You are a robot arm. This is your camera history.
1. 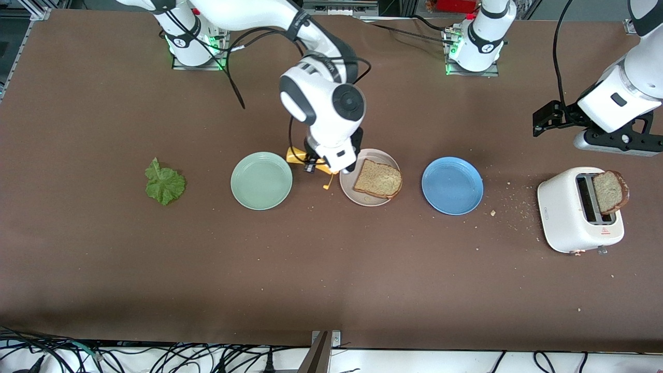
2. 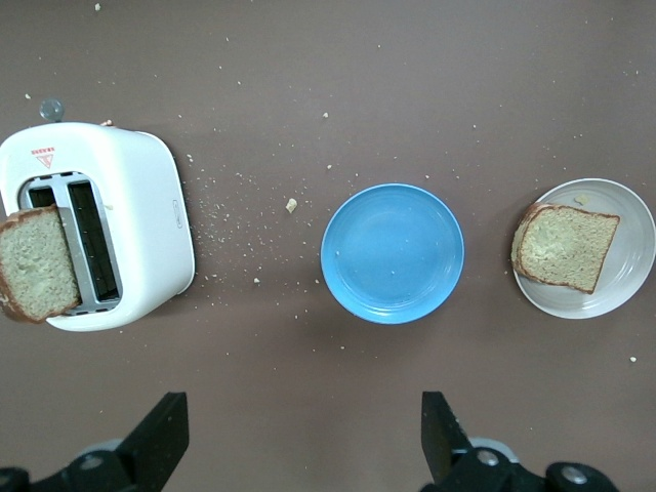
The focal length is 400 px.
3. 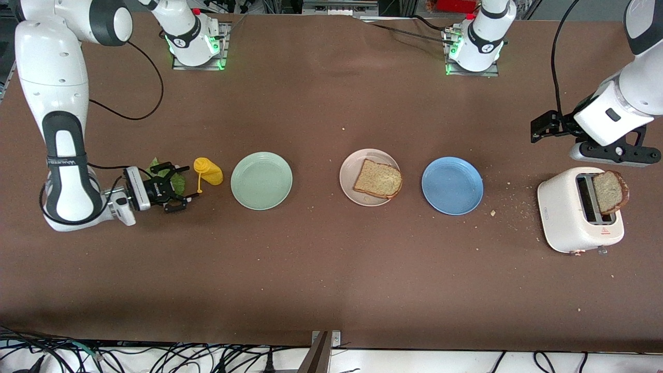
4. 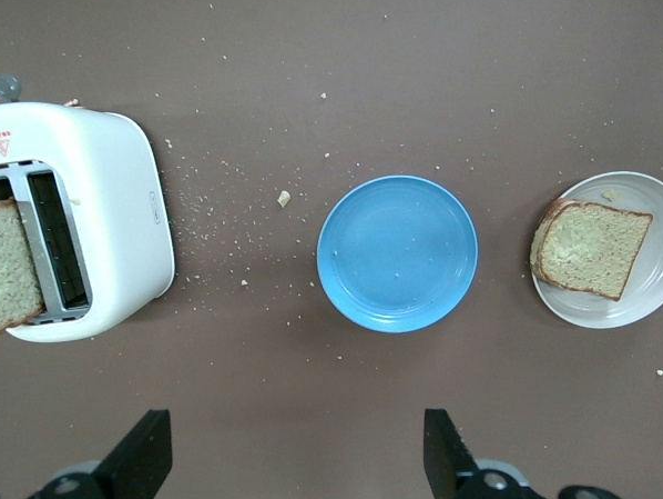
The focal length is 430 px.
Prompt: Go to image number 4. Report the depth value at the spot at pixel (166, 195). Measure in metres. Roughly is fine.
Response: 0.54

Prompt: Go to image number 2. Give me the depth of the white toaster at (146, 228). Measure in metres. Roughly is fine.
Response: 0.44

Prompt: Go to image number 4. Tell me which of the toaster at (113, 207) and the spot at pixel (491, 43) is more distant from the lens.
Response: spot at pixel (491, 43)

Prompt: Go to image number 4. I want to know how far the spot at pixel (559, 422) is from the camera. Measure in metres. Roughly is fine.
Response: 0.60

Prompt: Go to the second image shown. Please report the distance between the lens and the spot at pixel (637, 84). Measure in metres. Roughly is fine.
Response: 0.52

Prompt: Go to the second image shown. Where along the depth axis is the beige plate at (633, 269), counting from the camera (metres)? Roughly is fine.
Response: 0.55

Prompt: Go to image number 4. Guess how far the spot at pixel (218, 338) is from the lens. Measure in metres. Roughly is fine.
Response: 0.58

